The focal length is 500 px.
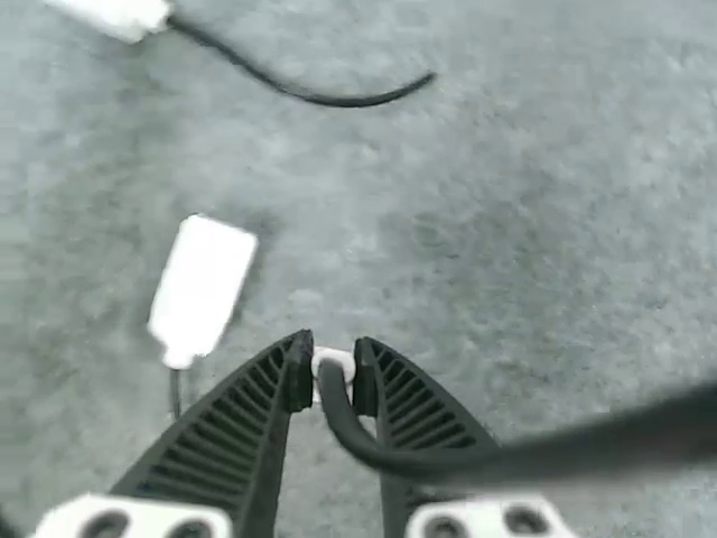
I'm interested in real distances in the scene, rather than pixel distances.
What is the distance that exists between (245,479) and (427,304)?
144mm

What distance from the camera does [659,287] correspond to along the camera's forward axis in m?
0.22

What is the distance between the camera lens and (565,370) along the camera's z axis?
0.711 ft

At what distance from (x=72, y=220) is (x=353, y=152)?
12.6cm

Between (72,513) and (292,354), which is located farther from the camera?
(292,354)

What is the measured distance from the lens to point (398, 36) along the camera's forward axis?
0.23 meters

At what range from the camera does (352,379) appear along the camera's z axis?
124 mm

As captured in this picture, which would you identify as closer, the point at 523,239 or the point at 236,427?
the point at 236,427

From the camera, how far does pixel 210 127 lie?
0.23 metres

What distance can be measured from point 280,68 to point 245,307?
0.11 meters

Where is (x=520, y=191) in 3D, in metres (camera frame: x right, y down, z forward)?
(0.067, -0.035, 0.226)

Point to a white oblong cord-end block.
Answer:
(202, 283)

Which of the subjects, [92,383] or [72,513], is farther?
[92,383]

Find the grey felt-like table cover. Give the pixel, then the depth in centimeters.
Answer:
(560, 224), 22.4 centimeters

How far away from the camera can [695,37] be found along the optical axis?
23.7 centimetres

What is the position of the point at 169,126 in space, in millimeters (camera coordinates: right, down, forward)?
(-89, -64, 226)

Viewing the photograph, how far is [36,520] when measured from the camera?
20.6 cm

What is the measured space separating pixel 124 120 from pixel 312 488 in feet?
0.59

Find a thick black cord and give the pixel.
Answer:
[482,455]

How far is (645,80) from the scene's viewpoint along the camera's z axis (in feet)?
0.77
